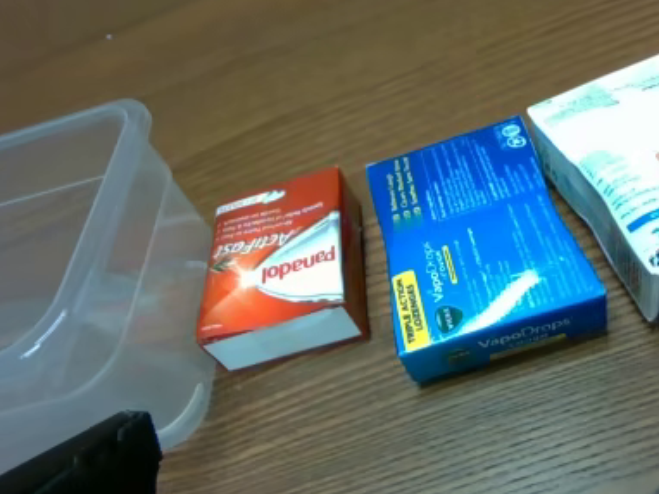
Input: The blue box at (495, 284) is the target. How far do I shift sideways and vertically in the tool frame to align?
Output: To center the blue box at (495, 284) on the tool axis, the gripper moves 3.0 centimeters to the right and 3.6 centimeters down.
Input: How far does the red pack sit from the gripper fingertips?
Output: I estimate 16.2 centimeters.
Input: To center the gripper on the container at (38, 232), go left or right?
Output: Left, judging by the image.
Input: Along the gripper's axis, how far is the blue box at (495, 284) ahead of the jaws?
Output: I'd say 11.9 centimeters.
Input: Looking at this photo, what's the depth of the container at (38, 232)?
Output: The camera is 30.9 centimeters from the container at (38, 232).
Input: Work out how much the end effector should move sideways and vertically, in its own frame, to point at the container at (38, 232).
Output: To line the gripper up with the container at (38, 232) in its own frame, it should move 21.1 centimeters to the left and 5.4 centimeters down.
